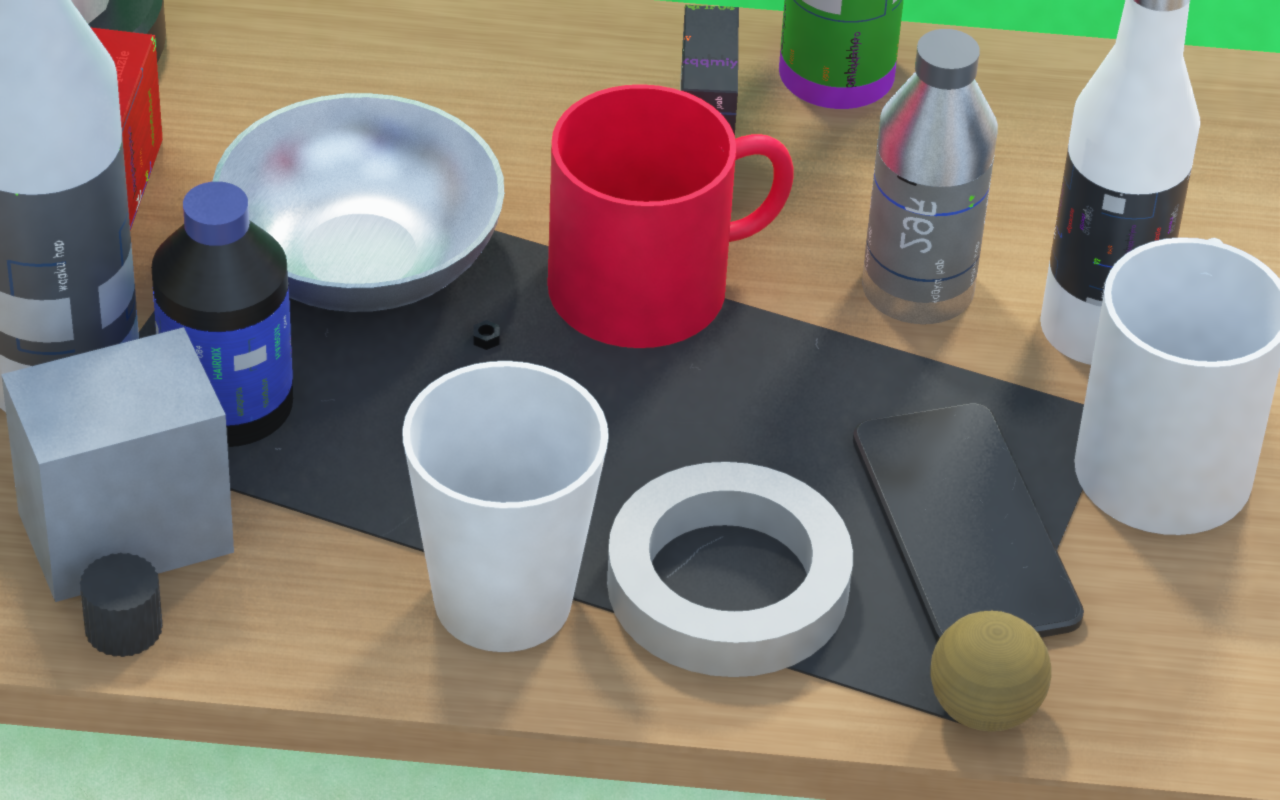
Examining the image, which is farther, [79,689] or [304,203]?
[304,203]

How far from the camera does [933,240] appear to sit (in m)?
1.76

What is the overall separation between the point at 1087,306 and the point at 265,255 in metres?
0.41

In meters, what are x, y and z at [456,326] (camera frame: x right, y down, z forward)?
(-0.091, -0.037, 1.786)

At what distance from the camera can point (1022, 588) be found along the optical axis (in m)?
1.67

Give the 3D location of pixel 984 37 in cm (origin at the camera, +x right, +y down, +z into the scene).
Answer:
(18.9, -19.9, 196.5)

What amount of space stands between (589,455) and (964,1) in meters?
0.68

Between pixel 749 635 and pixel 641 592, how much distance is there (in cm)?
5.5

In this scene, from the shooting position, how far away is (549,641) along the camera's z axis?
5.393 ft

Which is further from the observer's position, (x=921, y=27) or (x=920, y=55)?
(x=921, y=27)

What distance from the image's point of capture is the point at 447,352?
1773mm

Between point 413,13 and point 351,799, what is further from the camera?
point 351,799

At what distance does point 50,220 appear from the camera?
1.63m

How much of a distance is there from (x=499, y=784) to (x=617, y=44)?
627mm

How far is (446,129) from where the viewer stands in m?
1.83

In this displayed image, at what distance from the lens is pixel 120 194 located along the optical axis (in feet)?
5.44

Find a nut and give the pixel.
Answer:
(487, 330)

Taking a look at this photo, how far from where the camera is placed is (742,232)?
1807 mm
